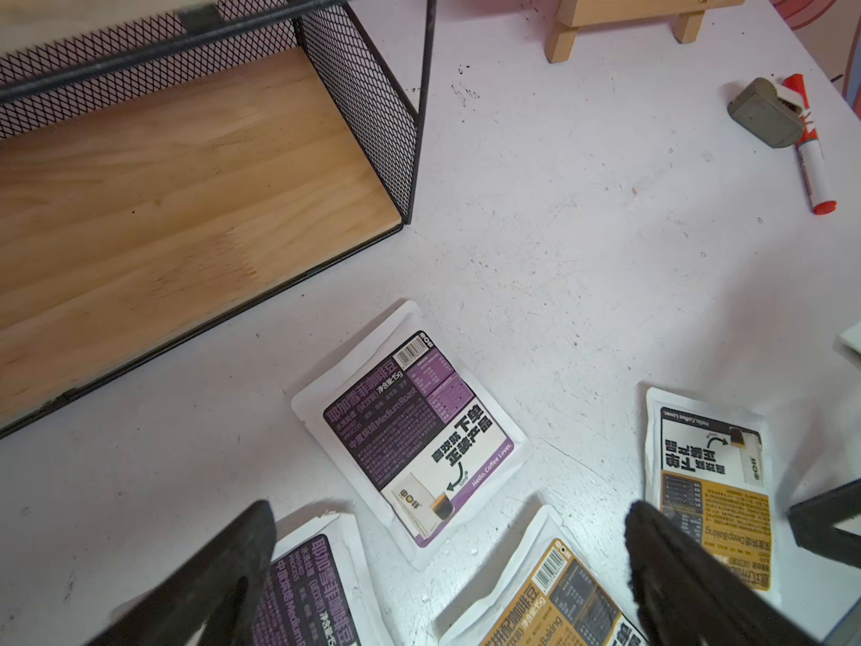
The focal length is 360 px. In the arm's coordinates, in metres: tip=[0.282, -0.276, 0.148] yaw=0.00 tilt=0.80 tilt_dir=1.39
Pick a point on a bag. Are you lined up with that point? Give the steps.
Bag: pixel (411, 427)
Going straight down, the gripper lands at: (408, 479)
Gap right in the picture ≈ 0.001 m
Gap up in the picture ≈ 0.028 m
Picture right, in the arm's axes = (cos(yaw), sin(yaw)) = (cos(0.00), sin(0.00)) = (1.000, 0.000)
Picture up, in the arm's axes = (-sin(yaw), cos(yaw)) = (0.000, 1.000)
Move = gap right × picture right + gap up × picture up = 0.001 × (1.000, 0.000) + 0.028 × (0.000, 1.000) = (0.001, 0.028) m
Goal = tip + move = (0.282, -0.276) + (0.001, 0.028) = (0.283, -0.248) m
Distance to move = √(0.001² + 0.028²) = 0.028 m
Lined up (within 0.02 m)? 0.028 ≥ 0.02, so no
